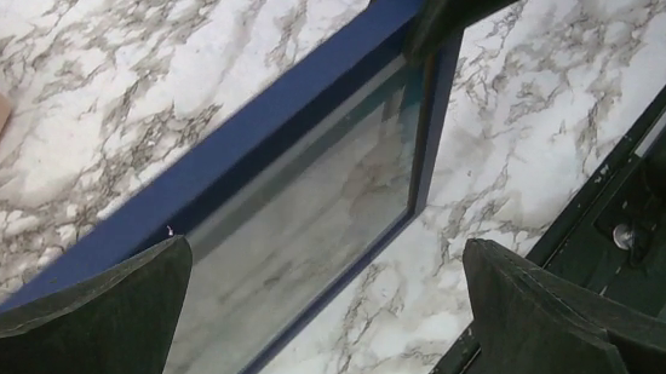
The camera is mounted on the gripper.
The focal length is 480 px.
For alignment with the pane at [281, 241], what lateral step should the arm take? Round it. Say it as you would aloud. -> Four centimetres to the left.
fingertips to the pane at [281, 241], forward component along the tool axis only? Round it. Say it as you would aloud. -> Eight centimetres.
